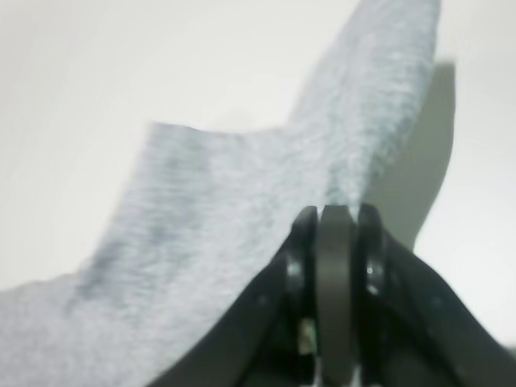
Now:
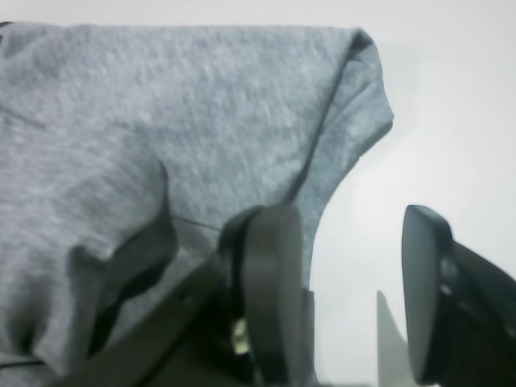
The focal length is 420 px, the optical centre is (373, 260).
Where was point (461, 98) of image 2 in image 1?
out of view
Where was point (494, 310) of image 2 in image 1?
on the gripper
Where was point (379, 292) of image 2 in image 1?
out of view
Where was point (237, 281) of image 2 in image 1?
on the gripper
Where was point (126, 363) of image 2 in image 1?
on the gripper
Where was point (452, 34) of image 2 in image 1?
out of view
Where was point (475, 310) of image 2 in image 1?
on the gripper
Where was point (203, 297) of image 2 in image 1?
on the gripper
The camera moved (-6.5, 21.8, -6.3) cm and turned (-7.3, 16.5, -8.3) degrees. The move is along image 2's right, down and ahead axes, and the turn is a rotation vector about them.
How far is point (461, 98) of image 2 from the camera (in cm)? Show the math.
In image 1: out of view, so can't triangulate
Estimated depth ≈ 20.9 cm
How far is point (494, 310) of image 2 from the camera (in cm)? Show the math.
In image 1: it moves with the camera, so can't triangulate
Estimated depth ≈ 7.3 cm
